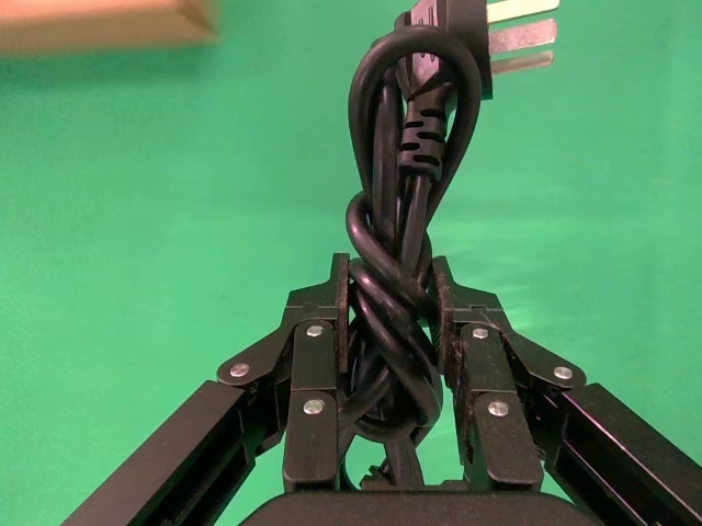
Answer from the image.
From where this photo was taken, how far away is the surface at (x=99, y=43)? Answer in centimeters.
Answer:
About 31.9 centimeters from the camera.
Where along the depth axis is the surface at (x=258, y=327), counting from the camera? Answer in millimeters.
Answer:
The surface at (x=258, y=327) sits about 329 millimeters away.
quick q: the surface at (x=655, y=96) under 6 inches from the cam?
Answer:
No.
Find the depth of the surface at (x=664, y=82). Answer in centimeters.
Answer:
29.1 centimeters.
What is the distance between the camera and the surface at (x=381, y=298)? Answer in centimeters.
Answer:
Looks like 13.9 centimeters.
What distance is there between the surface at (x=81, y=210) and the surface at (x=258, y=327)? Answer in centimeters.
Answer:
Roughly 14.9 centimeters in a straight line.
